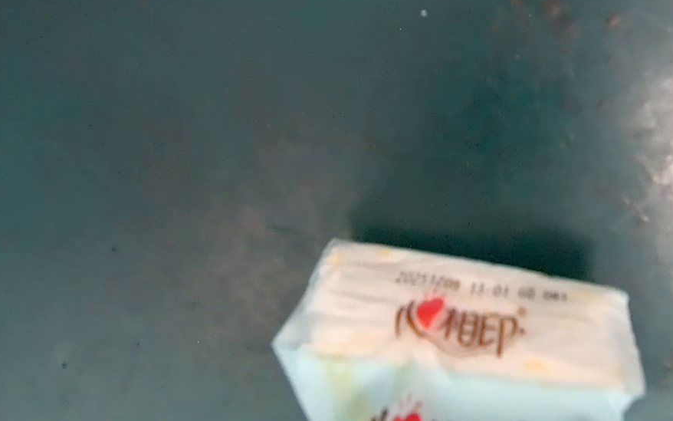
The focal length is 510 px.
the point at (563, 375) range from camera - 6.4 centimeters
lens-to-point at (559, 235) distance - 8.3 centimeters
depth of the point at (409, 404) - 7.0 centimeters
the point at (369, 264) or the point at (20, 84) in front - the point at (369, 264)
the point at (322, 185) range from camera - 9.4 centimeters
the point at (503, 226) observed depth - 8.6 centimeters
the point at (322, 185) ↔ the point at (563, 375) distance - 5.0 centimeters
